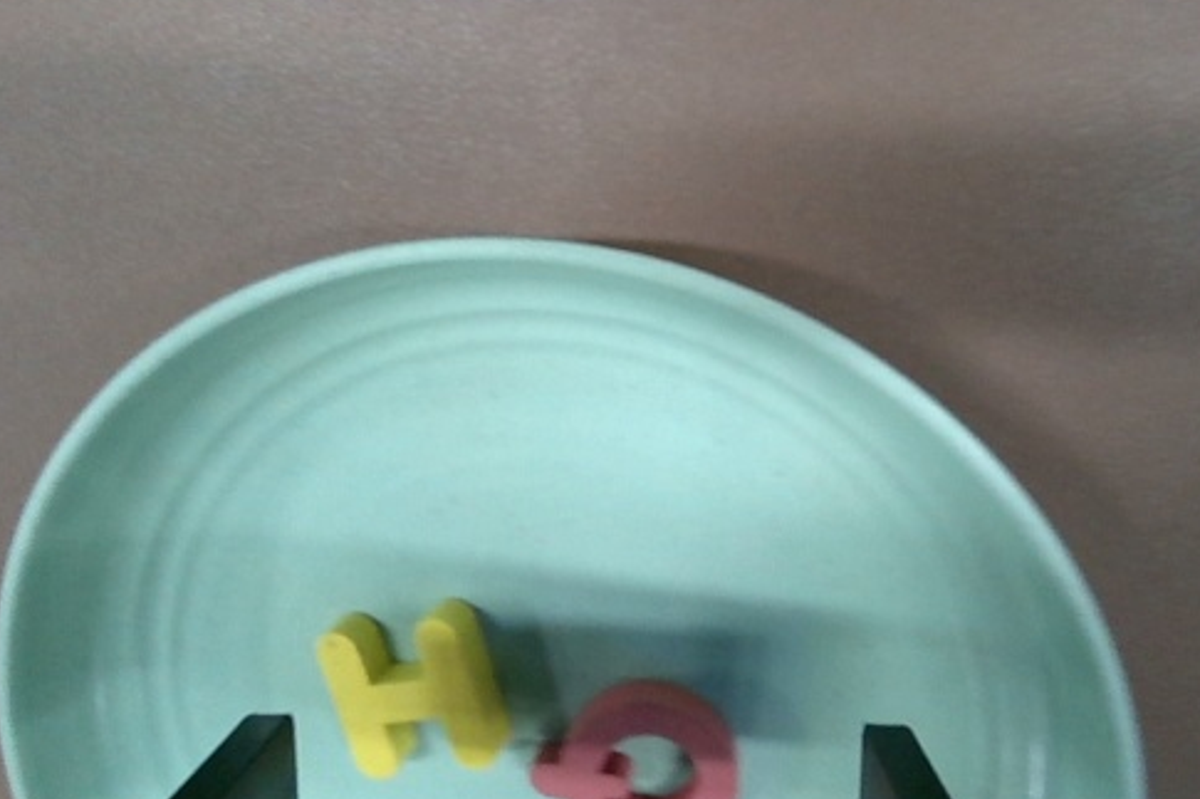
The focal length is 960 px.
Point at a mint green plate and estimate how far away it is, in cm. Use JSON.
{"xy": [614, 448], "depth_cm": 16.8}
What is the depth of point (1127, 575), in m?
0.166
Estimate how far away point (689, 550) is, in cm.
17.1
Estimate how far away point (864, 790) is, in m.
0.146
